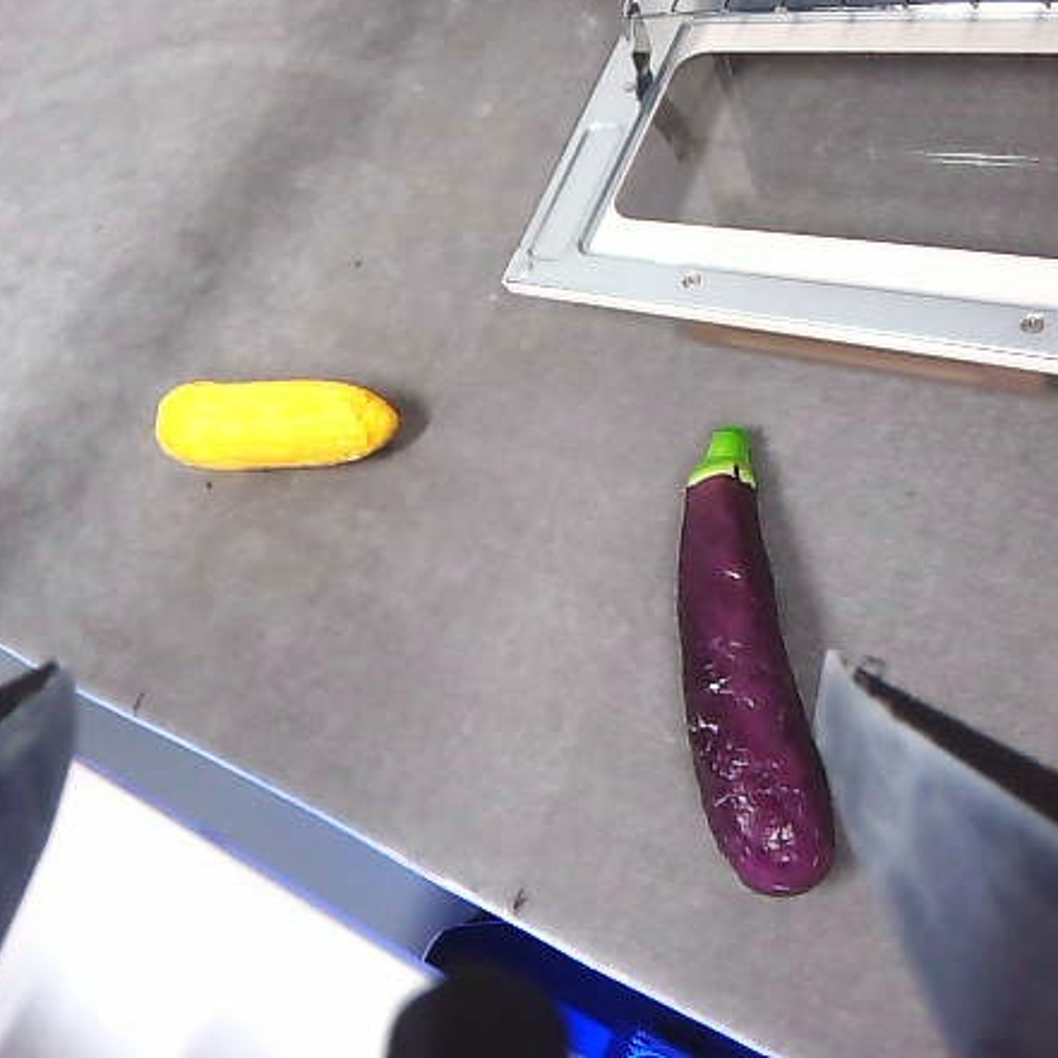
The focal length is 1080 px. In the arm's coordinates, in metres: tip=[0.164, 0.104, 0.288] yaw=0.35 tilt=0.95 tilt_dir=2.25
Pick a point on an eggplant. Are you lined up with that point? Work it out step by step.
Eggplant: at (766, 800)
Where the gripper would land, going straight down: (820, 965)
Error right in the picture ~ -0.004 m
Error up in the picture ~ 0.043 m
Picture right, in the arm's axes = (cos(yaw), sin(yaw)) = (cos(0.35), sin(0.35)) = (0.939, 0.343)
Picture up, in the arm's axes = (-sin(yaw), cos(yaw)) = (-0.343, 0.939)
Move = error right * picture right + error up * picture up = -0.004 * (0.939, 0.343) + 0.043 * (-0.343, 0.939) = (-0.019, 0.039) m
Goal = tip + move = (0.164, 0.104) + (-0.019, 0.039) = (0.145, 0.143) m
Distance to move = sqrt((-0.019)**2 + 0.039**2) = 0.043 m
Lined up (within 0.02 m)? 0.043 >= 0.02, so no
